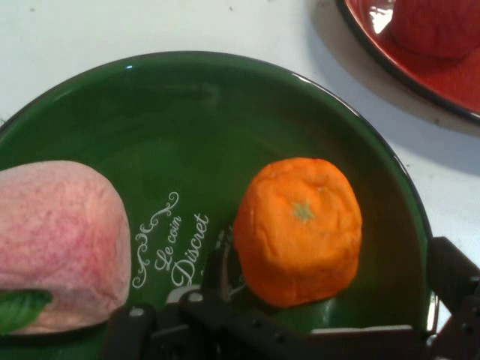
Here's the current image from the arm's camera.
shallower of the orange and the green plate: the orange
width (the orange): 60 mm
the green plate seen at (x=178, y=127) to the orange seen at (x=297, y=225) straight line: 101 mm
